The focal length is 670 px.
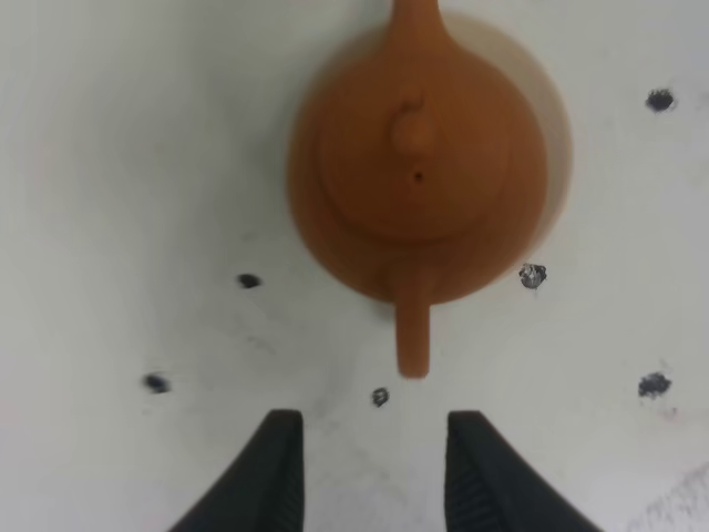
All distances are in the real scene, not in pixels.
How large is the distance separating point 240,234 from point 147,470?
0.106m

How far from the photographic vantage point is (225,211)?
28.0 cm

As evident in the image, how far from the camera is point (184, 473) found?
282 mm

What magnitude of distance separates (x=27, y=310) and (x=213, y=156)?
10.5cm

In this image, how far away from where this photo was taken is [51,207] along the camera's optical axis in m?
0.291

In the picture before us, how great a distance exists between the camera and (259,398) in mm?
277

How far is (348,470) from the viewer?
272 millimetres

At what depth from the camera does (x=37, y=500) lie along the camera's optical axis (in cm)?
29.1

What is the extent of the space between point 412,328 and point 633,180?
106mm

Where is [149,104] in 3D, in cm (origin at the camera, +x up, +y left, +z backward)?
(6.6, 8.6, -28.5)

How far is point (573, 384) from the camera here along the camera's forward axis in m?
0.261

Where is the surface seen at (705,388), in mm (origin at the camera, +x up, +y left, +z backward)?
(-47, -131, -254)

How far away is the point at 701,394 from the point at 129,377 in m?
0.227

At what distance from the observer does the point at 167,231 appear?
0.929 ft

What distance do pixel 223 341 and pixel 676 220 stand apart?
0.604 feet

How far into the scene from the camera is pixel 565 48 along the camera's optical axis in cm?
26.3

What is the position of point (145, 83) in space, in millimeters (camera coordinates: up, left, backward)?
(75, 87, -285)

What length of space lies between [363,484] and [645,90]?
18.8 cm
